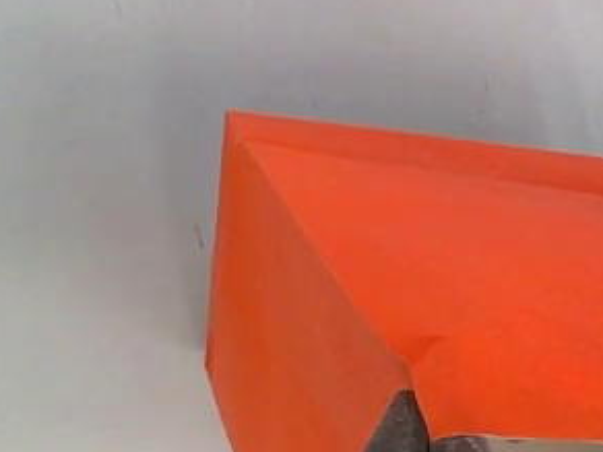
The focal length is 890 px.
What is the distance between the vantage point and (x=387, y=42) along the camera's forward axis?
47.4 cm

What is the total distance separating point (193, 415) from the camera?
0.393 m

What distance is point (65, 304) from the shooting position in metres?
0.395

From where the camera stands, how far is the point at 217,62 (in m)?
0.446

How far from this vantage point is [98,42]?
0.434 metres

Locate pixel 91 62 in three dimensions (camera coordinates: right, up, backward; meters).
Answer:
(-0.092, 0.073, -0.431)

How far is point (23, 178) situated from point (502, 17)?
0.266 m

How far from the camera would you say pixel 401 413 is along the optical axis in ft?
0.428

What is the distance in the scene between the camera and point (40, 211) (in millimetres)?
404

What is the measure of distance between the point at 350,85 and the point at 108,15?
118 millimetres

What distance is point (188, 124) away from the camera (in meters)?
0.433

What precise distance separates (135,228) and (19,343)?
69mm

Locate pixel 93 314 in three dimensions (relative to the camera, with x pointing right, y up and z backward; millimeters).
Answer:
(-87, -39, -396)

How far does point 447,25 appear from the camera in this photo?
487 mm

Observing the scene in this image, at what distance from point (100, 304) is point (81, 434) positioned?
0.056m

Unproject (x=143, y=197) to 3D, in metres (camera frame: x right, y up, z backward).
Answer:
(-0.069, 0.012, -0.417)
